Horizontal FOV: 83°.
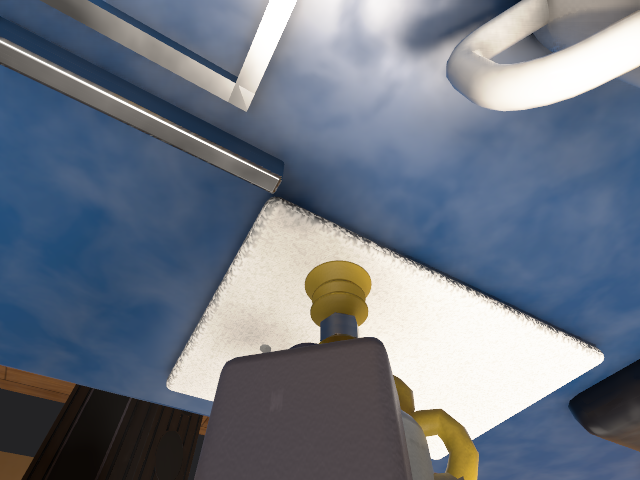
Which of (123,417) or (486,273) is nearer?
(486,273)

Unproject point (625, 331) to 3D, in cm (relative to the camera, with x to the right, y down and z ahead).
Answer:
(21.1, 6.3, 24.8)

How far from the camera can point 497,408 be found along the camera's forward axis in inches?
11.11

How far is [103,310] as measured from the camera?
0.737 ft

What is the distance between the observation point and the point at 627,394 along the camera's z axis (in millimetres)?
267

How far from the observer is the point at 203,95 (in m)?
0.150

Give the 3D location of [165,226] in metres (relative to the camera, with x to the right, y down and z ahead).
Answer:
(-0.081, -0.007, 0.189)

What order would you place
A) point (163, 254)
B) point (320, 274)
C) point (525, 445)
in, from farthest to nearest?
point (525, 445) > point (163, 254) > point (320, 274)

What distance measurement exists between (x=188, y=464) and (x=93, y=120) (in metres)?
1.021

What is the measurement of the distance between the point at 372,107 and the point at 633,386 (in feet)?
0.945

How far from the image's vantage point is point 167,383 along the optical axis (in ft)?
0.841

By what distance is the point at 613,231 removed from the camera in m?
0.197

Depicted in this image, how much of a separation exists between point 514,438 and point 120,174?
0.391 metres

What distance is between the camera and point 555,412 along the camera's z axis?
31.2 cm

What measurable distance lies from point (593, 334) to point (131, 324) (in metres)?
0.313

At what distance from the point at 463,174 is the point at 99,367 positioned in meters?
0.273

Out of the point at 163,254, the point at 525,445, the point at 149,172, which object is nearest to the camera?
the point at 149,172

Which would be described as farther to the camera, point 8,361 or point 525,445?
point 525,445

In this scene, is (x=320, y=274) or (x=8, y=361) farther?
(x=8, y=361)

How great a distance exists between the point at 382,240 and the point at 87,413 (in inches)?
40.55

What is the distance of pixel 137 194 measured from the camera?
177 mm

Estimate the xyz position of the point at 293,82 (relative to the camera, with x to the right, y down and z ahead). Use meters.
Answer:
(-0.011, -0.065, 0.148)

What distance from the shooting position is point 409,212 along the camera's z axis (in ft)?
0.613
